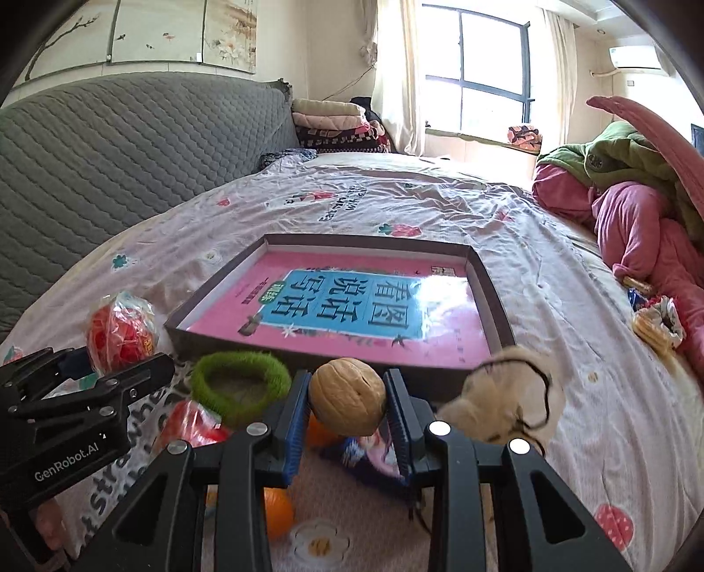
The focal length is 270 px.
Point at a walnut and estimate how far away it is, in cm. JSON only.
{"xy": [347, 396], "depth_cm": 9.8}
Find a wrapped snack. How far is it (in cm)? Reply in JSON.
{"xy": [120, 331], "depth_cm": 10.4}
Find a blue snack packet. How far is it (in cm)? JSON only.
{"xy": [374, 458], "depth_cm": 12.9}
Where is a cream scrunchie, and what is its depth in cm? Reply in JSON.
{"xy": [505, 396], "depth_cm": 10.9}
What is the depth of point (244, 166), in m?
1.09
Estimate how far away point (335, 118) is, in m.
1.54
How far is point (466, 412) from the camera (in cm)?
10.9
